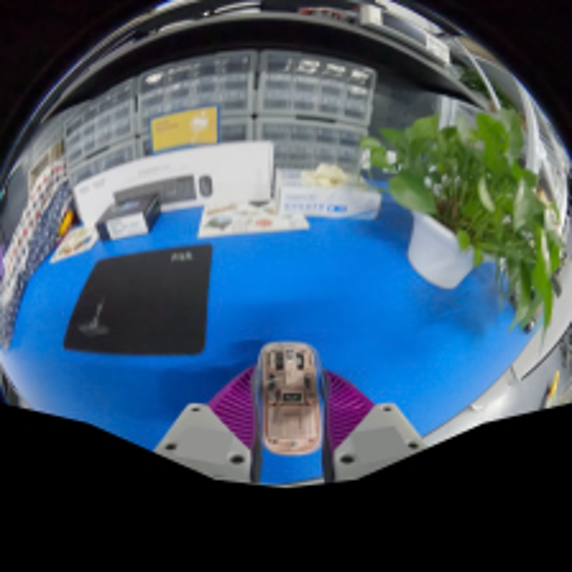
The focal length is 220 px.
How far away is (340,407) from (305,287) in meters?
0.218

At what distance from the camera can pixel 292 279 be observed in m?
0.320

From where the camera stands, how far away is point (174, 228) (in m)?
0.404

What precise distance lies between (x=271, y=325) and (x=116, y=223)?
1.291ft

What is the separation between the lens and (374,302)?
29.8 centimetres

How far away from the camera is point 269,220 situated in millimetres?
430

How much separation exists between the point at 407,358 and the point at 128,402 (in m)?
0.334

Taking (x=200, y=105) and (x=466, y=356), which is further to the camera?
(x=200, y=105)

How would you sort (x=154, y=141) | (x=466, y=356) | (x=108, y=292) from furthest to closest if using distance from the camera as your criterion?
(x=154, y=141) > (x=108, y=292) > (x=466, y=356)

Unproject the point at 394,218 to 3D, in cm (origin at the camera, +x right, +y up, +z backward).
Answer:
(26.9, 16.7, -49.5)

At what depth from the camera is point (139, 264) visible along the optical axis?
324mm

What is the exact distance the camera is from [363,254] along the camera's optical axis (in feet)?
1.235

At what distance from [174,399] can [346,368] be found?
0.618 ft

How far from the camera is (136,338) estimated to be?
23.0 centimetres

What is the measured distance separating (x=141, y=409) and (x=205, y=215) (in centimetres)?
38.7

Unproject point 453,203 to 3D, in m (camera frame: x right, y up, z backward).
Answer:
(0.287, 0.142, -0.283)

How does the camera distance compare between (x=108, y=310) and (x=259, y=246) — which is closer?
(x=108, y=310)

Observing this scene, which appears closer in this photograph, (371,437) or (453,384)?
(371,437)

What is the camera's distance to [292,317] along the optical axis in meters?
0.274

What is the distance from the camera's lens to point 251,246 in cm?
37.1

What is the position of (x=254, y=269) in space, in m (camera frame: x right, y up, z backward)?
(-0.048, 0.024, -0.331)

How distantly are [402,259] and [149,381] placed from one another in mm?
439

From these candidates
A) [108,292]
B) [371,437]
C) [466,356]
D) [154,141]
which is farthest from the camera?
[154,141]
